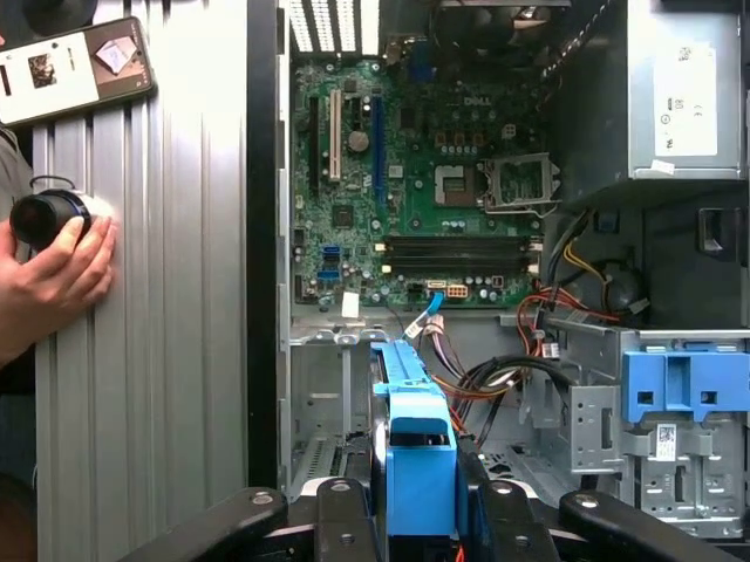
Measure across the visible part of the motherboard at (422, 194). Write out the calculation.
Actual size ≈ 22.4 cm
Edge pixels: (421, 305), (425, 78)
Apparent size = √((425 − 421)² + (305 − 78)²) = 227 px
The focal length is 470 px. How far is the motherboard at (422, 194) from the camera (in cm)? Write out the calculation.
Depth = focal length × actual size ÷ apparent size = 470 × 22.4 ÷ 227 = 46.4 cm
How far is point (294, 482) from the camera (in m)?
0.35
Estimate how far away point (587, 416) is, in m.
0.31
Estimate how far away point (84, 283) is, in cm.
44.2
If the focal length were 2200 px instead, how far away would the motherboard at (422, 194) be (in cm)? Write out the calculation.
Depth = focal length × actual size ÷ apparent size = 2200 × 22.4 ÷ 227 = 217.1 cm
